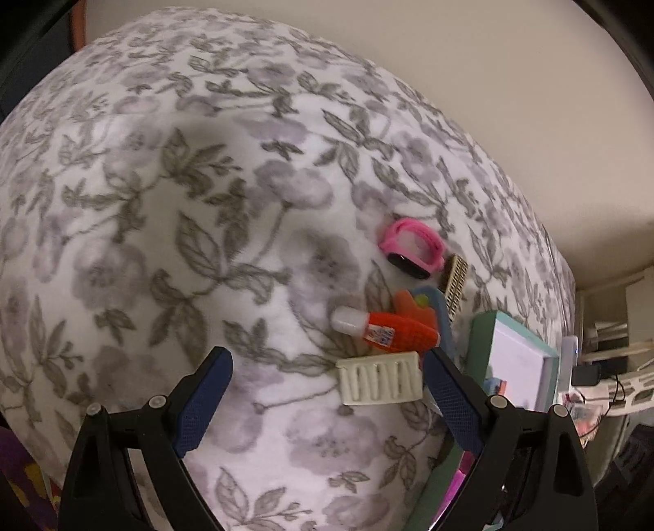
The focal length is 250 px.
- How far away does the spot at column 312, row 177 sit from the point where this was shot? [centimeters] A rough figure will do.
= 20
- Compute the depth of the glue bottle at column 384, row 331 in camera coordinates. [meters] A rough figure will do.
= 0.16
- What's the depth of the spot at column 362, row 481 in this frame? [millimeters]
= 154
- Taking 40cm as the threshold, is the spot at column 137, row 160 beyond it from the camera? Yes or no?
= No.
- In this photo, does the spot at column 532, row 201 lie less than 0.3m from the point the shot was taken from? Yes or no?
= No.
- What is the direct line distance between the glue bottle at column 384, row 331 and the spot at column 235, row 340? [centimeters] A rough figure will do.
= 10
